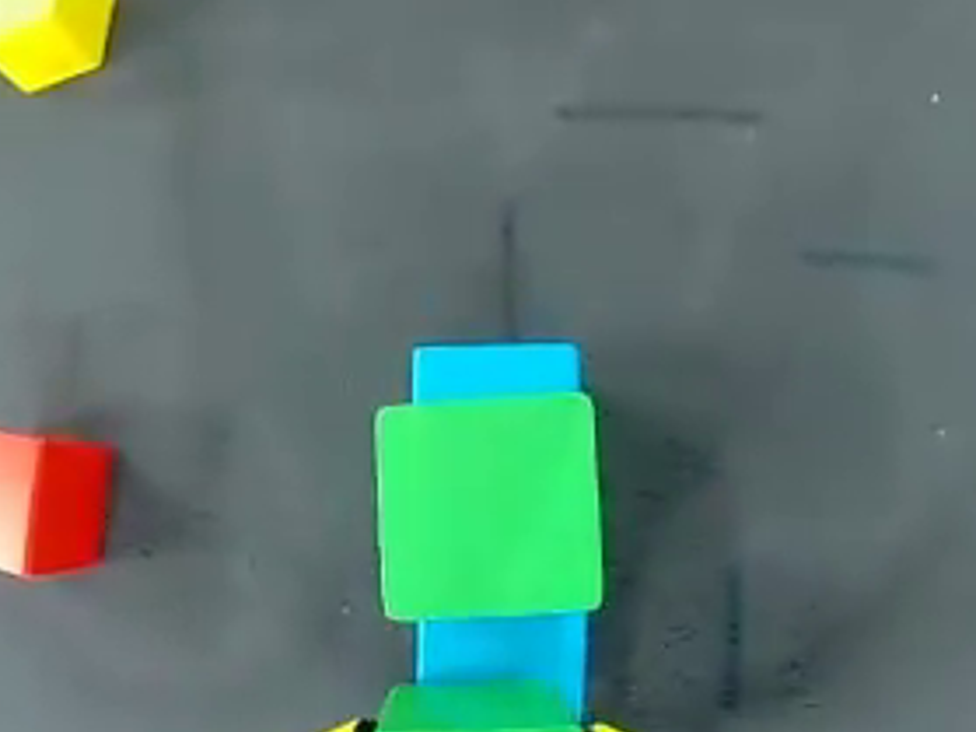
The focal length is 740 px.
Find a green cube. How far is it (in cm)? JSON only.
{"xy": [488, 481], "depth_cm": 9.8}
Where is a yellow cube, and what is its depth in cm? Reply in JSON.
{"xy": [43, 26], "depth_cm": 14.5}
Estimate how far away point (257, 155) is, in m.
0.165
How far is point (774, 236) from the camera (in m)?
0.157
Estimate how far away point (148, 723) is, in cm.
15.9
